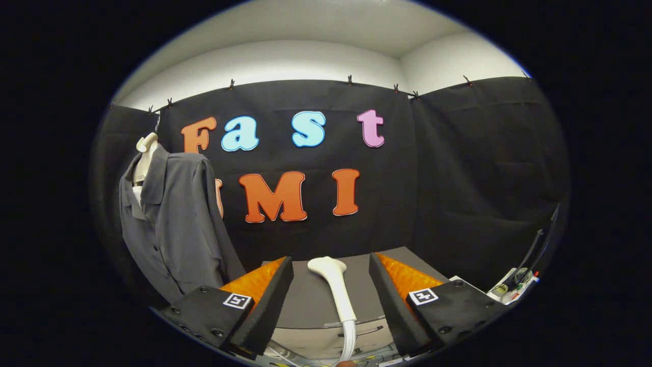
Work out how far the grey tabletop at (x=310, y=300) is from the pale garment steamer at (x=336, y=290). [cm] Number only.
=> 7
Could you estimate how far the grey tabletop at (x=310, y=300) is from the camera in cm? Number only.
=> 30
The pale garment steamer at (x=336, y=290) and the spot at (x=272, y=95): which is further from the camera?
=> spot at (x=272, y=95)
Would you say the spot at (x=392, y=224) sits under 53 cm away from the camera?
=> No
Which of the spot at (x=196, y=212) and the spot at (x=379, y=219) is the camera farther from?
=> spot at (x=379, y=219)
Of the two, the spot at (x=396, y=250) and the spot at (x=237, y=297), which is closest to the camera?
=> spot at (x=237, y=297)
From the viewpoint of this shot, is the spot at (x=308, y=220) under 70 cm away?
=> No
